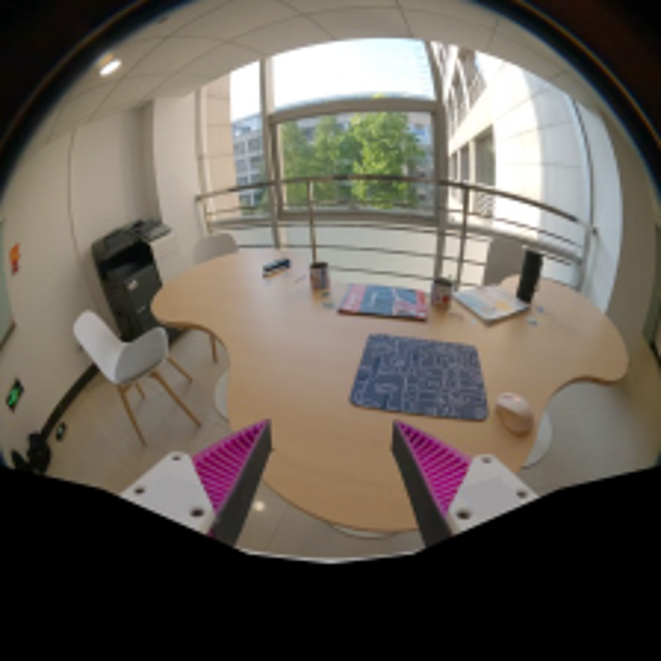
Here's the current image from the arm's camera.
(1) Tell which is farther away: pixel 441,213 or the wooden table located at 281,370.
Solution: pixel 441,213
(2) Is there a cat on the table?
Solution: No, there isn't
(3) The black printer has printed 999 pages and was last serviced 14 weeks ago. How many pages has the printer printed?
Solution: The printer has printed 999 pages.
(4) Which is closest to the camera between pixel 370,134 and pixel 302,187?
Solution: pixel 370,134
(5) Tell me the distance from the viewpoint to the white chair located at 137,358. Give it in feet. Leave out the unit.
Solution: 3.7
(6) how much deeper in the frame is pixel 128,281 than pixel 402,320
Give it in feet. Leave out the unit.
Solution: 2.4
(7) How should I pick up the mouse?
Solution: Grip it gently by its sides
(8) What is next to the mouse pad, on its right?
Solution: A computer mouse
